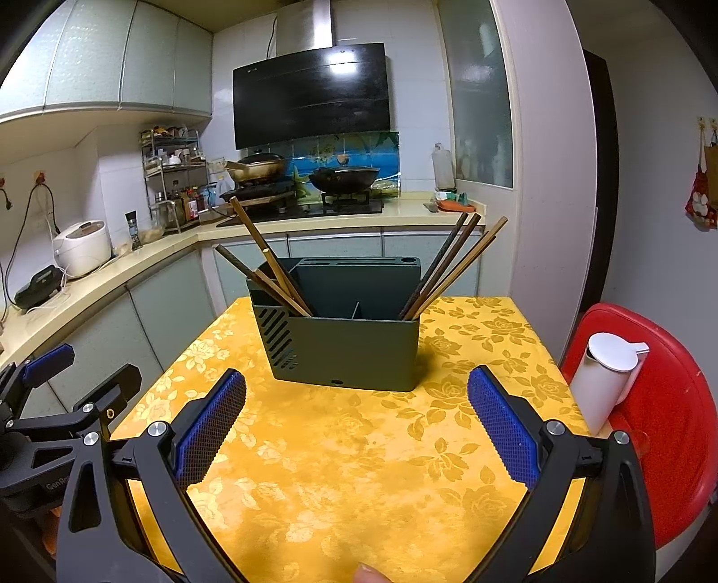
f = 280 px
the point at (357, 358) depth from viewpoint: 34.1 cm
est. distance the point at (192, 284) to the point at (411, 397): 108.2 cm
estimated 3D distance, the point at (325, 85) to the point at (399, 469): 153.2 cm
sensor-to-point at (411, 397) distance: 34.4 cm
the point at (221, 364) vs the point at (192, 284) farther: the point at (192, 284)
